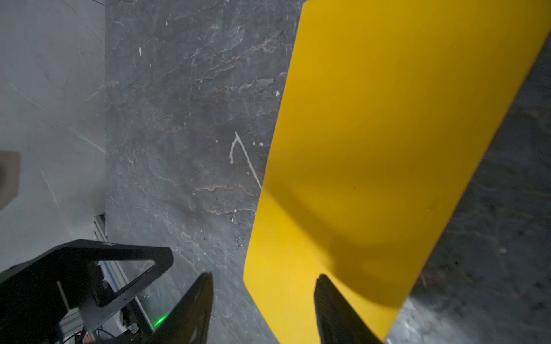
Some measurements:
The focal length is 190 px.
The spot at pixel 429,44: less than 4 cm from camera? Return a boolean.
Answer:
false
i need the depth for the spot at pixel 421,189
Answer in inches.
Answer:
It's about 3.3 in away.
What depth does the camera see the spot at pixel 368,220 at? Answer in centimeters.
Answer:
9.8 cm from the camera.
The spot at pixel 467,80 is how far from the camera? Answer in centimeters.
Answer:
It's 7.3 cm away.
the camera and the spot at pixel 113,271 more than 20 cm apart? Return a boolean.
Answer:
true
